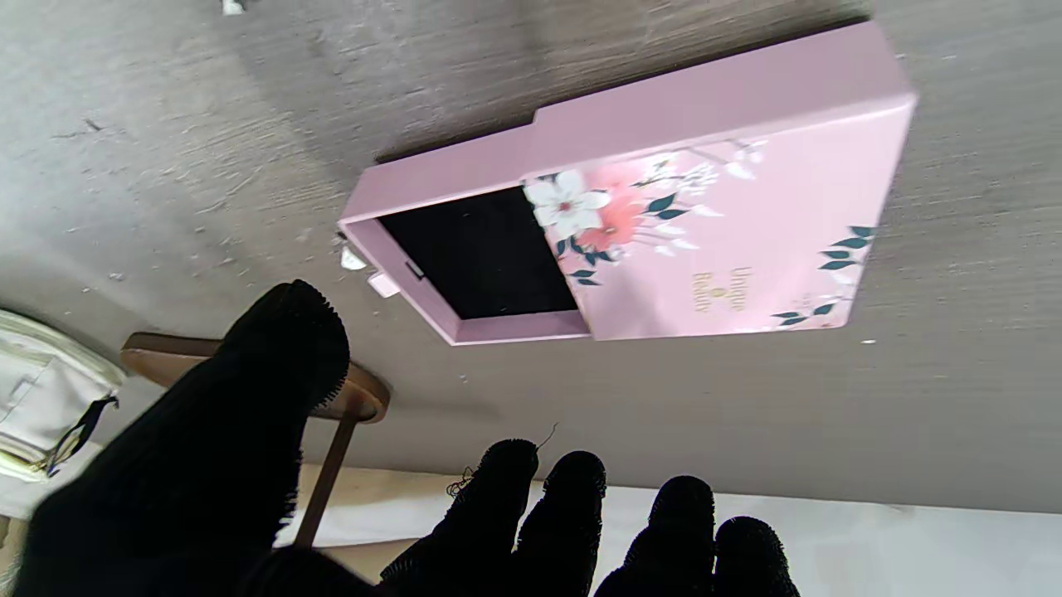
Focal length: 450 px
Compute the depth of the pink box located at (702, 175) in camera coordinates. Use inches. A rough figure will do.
5 inches
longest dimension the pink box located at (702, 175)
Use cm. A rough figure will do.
17 centimetres
